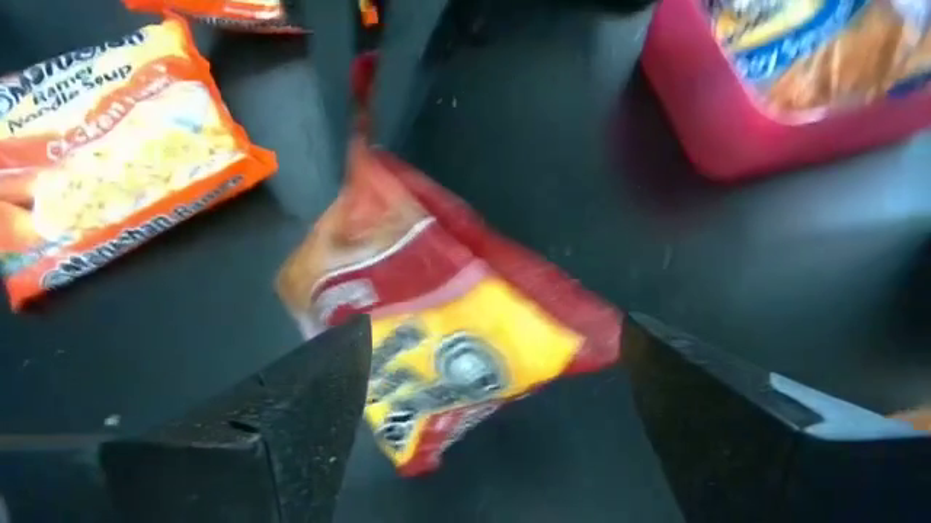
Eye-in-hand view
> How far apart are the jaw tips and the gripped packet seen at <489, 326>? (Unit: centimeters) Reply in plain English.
My estimate: 2.1 cm.
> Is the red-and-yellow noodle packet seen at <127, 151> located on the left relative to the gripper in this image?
Yes.
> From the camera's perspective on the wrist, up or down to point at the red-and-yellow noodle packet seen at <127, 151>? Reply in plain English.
Shift up.
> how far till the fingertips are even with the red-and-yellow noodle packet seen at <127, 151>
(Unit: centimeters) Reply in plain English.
I'd say 13.7 cm.
